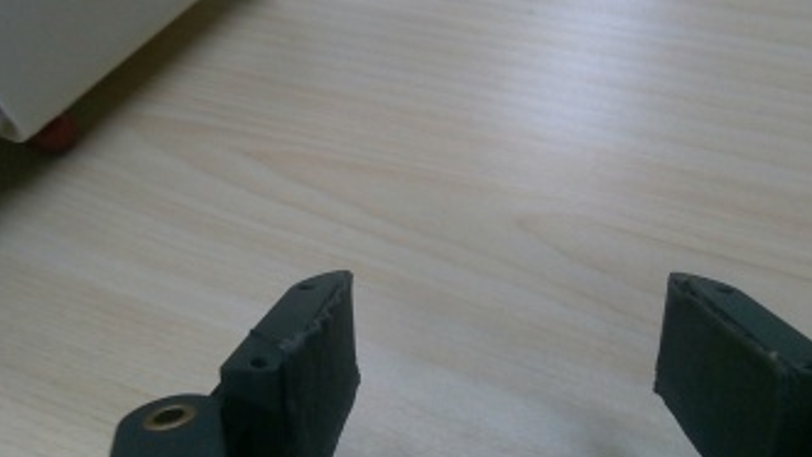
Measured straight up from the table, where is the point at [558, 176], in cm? about 0 cm
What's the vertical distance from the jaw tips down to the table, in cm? about 3 cm
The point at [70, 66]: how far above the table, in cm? about 3 cm
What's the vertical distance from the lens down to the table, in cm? about 12 cm
